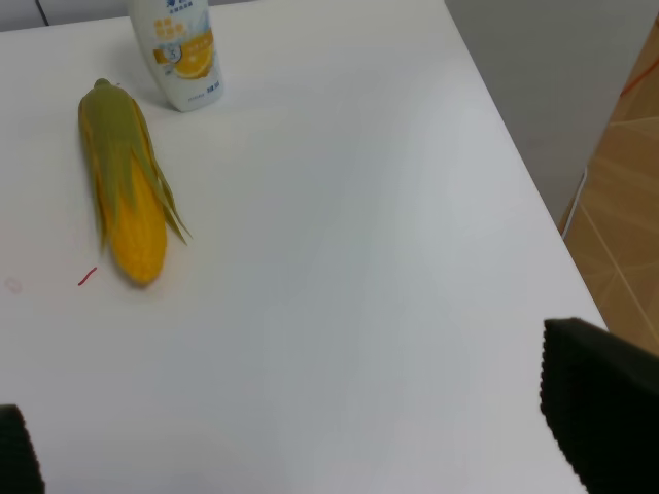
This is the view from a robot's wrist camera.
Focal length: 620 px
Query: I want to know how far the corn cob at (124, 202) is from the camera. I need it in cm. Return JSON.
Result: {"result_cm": 41}
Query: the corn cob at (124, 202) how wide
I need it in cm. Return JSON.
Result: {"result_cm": 5}
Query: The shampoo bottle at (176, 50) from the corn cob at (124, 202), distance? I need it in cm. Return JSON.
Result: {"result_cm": 13}
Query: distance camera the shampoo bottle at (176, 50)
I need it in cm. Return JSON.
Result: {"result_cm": 46}
